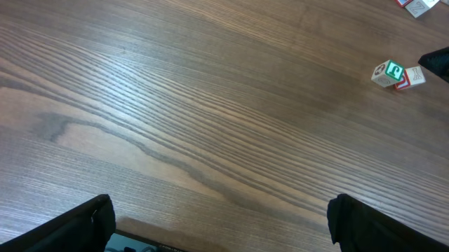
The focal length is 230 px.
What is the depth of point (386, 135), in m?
0.386
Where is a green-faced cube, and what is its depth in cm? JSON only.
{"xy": [389, 71], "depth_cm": 37.2}
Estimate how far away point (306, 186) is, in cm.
35.7
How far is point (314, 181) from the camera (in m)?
0.360
